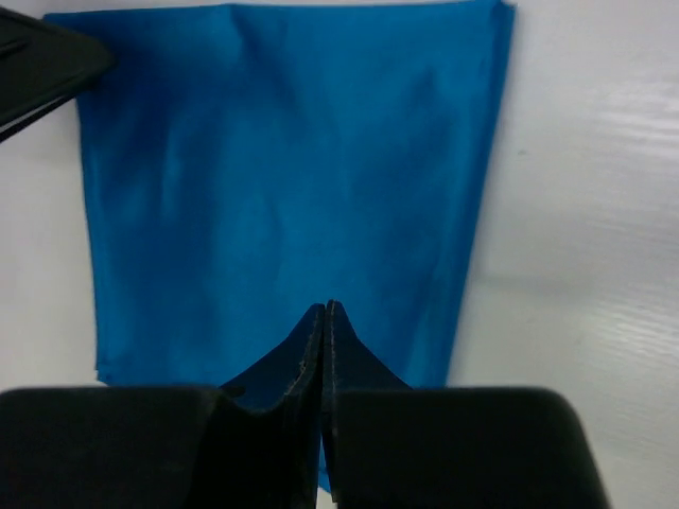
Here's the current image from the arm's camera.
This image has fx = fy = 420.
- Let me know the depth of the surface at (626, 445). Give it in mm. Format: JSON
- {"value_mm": 178}
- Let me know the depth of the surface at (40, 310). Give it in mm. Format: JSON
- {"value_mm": 321}
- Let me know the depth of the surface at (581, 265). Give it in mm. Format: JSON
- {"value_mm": 167}
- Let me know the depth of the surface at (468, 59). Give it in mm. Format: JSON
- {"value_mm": 161}
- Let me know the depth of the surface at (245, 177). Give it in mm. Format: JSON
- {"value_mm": 214}
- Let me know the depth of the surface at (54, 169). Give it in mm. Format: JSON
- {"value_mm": 273}
